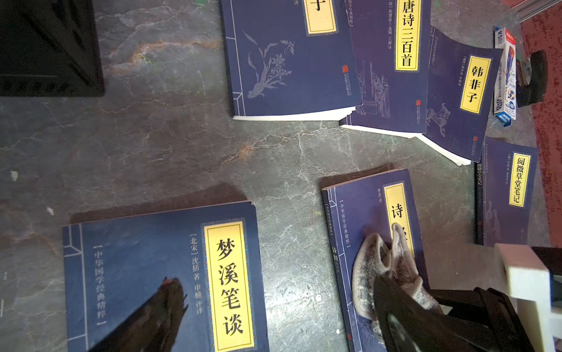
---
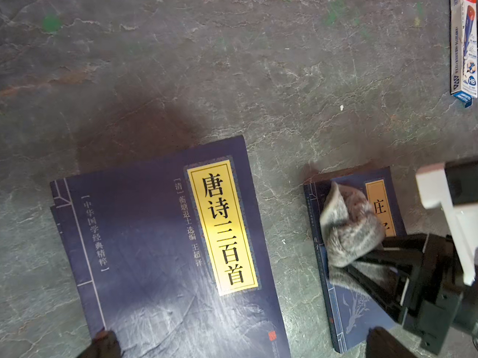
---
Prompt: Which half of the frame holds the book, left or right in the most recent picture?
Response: Left.

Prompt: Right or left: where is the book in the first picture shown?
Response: Left.

